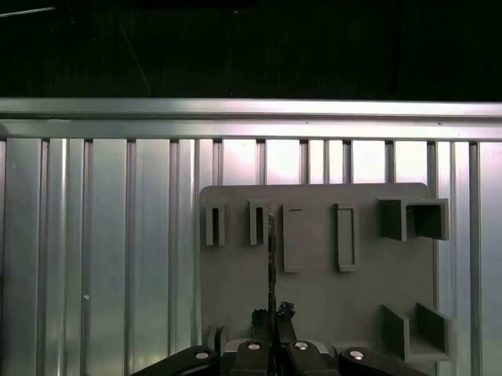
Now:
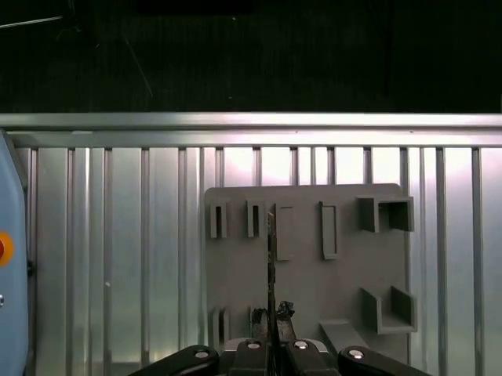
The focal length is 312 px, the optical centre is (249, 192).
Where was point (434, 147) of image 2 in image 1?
[467, 141]
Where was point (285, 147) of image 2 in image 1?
[293, 140]
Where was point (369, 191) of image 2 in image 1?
[392, 192]
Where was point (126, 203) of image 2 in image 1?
[109, 203]
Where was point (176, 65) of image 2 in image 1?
[176, 59]
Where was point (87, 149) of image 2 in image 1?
[64, 140]
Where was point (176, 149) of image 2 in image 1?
[167, 141]
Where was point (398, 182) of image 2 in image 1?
[425, 182]
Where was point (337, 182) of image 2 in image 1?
[354, 181]
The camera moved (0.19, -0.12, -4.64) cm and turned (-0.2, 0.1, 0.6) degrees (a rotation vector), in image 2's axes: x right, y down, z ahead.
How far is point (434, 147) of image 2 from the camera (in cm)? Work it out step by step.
Match in image 1: (467, 141)
Lens distortion: small
Without the rotation = (467, 141) rotated by (0.2, -0.1, -0.6) degrees = (466, 138)
Disparity in x = 466 - 434 = 32 px
Pixels from centre = 466 - 249 = 217 px
Depth = (focal length × move right - pixels from centre × move ahead) / disparity = (312 × 0.19 - 217 × (-4.64)) / 32 = (59.28 - (-1006.88)) / 32 = 1066.16 / 32 = 33.3 cm
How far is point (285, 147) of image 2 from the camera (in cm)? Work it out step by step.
Match in image 1: (293, 140)
Lens distortion: small
Without the rotation = (293, 140) rotated by (0.2, -0.1, -0.6) degrees = (292, 138)
Disparity in y = 138 - 147 = -9 px, too small to triangulate
Depth ≈ 33.1 cm
